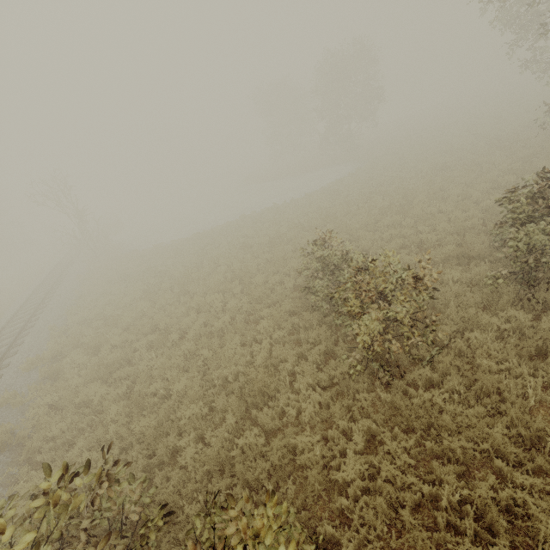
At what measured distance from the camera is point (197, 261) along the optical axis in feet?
56.6

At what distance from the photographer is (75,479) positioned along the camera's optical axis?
3055 mm

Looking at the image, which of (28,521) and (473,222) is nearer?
(28,521)

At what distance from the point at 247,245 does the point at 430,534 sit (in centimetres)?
1424

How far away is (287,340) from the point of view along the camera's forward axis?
819cm

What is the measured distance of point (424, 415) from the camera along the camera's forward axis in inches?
194

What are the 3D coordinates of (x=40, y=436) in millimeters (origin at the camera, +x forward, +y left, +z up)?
(7547, 6427, -4446)

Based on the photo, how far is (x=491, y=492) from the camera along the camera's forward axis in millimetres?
3752

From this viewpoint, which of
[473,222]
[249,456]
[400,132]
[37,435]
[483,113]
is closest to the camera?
[249,456]

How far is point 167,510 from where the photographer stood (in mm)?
4961

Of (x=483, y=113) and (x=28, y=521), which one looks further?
(x=483, y=113)

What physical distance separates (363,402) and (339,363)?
1224mm

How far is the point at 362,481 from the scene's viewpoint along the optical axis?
4.77 meters

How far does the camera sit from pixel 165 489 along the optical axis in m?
5.27

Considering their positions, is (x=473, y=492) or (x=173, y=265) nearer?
(x=473, y=492)

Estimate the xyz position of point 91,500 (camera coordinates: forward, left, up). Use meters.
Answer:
(3.44, 2.29, -2.82)

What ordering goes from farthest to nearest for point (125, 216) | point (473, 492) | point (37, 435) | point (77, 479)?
point (125, 216) > point (37, 435) > point (473, 492) > point (77, 479)

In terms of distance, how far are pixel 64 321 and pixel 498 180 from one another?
910 inches

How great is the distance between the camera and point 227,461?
5.54m
